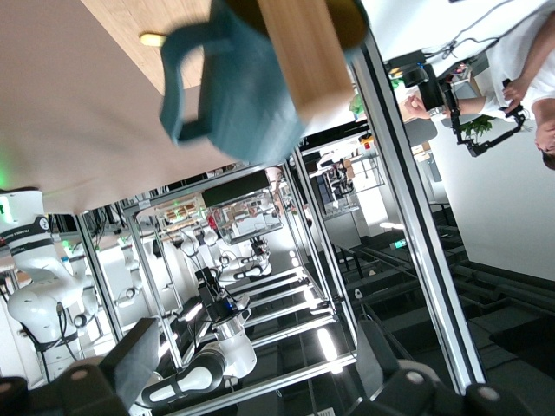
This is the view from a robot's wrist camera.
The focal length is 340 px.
Q1. which one closer to camera, the cup near x=235, y=96 or the spot at x=375, y=337?
A: the cup near x=235, y=96
B: the spot at x=375, y=337
A1. B

Q2. Quick one: the spot at x=336, y=51 or the spot at x=412, y=106, which is farther out from the camera?
A: the spot at x=336, y=51
B: the spot at x=412, y=106
A2. B

Q3. What's the camera's distance to the spot at x=416, y=262?
A: 556 mm
B: 937 mm
A3. A

Q4. The spot at x=249, y=160: more than 500 mm from the lens or not?
A: No
B: Yes
A4. A

Q5. Distance between the cup near x=235, y=96 and the spot at x=416, y=262 please
A: 877 mm
B: 482 mm
C: 265 mm
D: 146 mm
A5. B

